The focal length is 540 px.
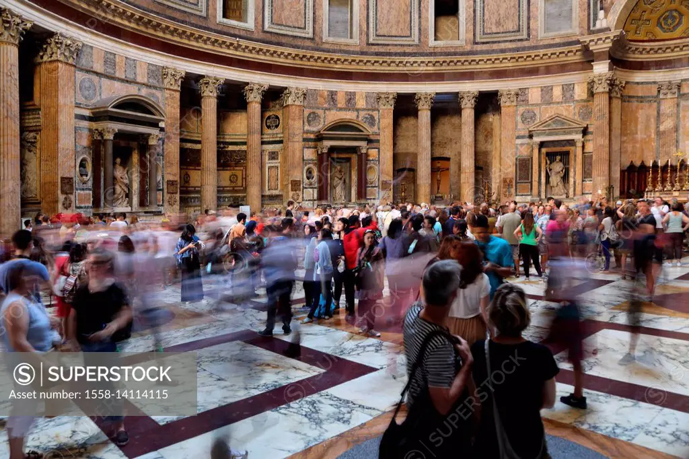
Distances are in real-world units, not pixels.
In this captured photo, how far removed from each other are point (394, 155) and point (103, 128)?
49.3 ft

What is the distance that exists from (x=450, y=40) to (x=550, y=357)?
2705cm

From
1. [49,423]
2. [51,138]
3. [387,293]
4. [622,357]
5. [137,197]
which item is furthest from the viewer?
[137,197]

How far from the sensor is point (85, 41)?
61.2 ft

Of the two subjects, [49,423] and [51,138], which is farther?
[51,138]

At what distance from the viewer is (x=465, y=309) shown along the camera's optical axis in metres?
4.79

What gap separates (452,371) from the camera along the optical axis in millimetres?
2977

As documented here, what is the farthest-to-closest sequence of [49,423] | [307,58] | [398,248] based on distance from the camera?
[307,58] > [398,248] > [49,423]

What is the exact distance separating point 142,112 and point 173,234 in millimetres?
10879

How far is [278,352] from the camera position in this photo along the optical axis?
24.4 feet

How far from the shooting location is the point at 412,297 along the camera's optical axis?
7.53 metres

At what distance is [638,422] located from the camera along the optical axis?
5.04 m

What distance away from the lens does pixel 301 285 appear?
13.3 m

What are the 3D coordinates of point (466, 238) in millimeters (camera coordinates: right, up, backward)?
(1935, -144, -8578)

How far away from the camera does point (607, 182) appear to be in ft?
78.9

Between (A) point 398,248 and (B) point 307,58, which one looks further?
(B) point 307,58

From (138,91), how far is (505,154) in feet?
55.0

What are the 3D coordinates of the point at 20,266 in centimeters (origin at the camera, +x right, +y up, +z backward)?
(-263, -30, -440)

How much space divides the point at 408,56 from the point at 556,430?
80.0ft

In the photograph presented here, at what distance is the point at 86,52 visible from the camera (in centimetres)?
1875

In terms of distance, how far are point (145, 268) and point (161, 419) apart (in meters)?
2.28

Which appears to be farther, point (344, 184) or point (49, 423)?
point (344, 184)

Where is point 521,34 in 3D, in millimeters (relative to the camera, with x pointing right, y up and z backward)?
(8491, 9364, -26031)
